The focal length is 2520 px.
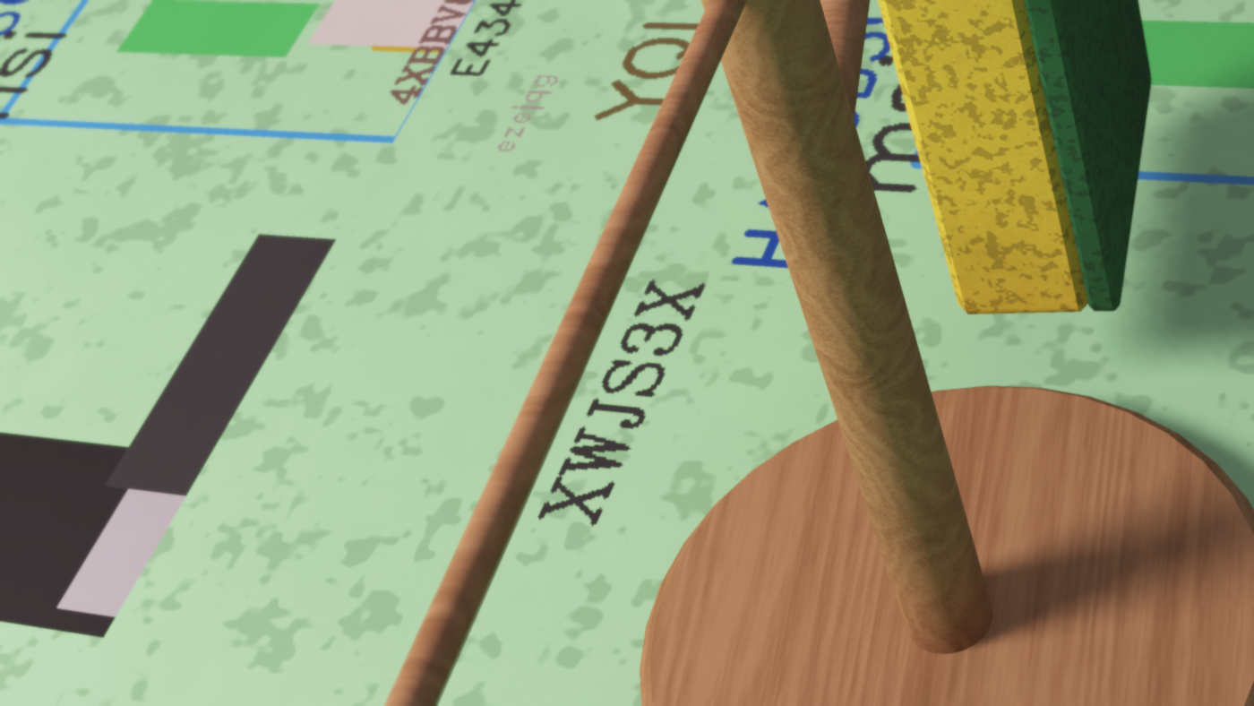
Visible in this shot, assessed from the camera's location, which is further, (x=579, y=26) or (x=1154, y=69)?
(x=579, y=26)

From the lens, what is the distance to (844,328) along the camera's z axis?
0.424 m

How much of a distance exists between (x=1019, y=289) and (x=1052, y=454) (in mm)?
34

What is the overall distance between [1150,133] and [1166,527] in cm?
13.2

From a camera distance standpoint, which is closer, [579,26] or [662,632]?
[662,632]

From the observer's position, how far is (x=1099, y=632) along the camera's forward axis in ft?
1.578

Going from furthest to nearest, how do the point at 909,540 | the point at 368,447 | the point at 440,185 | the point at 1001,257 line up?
1. the point at 440,185
2. the point at 368,447
3. the point at 1001,257
4. the point at 909,540

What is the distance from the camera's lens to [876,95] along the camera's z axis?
2.063 ft

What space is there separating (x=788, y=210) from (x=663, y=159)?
7.6cm

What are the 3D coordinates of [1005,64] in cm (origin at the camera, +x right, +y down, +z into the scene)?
(7.1, -5.4, 47.1)

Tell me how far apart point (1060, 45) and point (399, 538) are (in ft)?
0.639

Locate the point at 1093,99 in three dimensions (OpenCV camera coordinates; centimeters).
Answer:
(9.1, -4.9, 49.1)

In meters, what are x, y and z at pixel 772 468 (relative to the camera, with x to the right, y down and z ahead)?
(0.031, 0.024, 0.533)

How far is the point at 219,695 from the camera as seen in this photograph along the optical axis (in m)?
0.551

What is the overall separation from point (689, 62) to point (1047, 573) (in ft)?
0.593

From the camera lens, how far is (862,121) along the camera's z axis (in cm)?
62.4

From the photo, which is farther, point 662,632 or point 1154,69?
point 1154,69

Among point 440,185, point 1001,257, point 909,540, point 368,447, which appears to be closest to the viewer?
point 909,540

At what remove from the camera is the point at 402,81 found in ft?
2.256

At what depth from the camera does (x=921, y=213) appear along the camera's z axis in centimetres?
59.5

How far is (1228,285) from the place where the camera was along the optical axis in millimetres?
552

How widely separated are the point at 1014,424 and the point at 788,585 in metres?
0.059

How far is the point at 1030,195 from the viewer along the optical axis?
495mm
